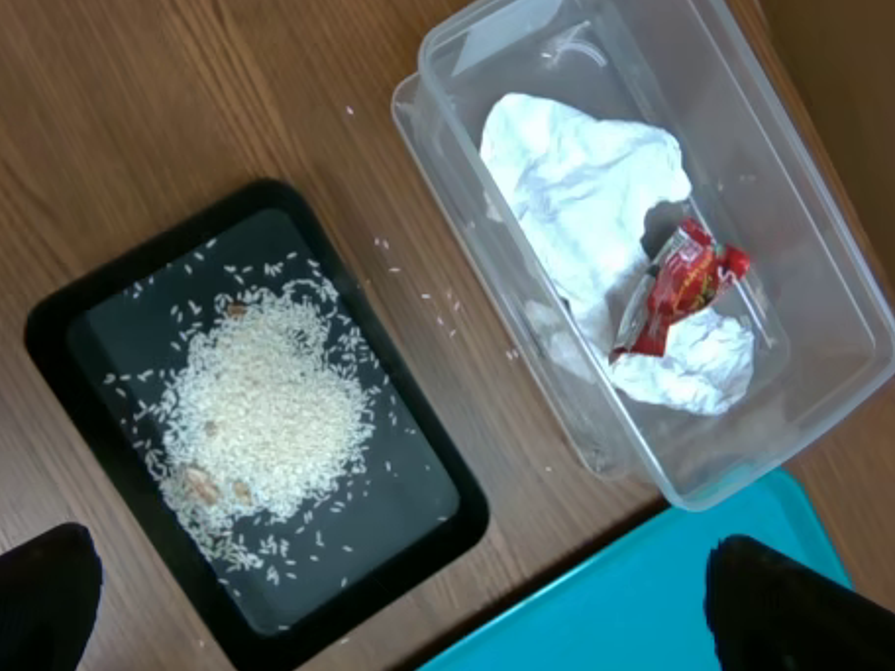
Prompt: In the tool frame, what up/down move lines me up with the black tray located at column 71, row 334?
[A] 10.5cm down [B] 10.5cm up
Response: A

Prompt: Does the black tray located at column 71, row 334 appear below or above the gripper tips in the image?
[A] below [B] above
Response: B

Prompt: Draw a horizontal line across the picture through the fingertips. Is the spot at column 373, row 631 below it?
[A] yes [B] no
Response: A

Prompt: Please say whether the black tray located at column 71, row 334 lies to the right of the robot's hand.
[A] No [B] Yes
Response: A

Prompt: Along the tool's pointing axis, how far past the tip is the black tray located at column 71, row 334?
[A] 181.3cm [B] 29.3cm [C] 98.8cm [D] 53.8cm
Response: B

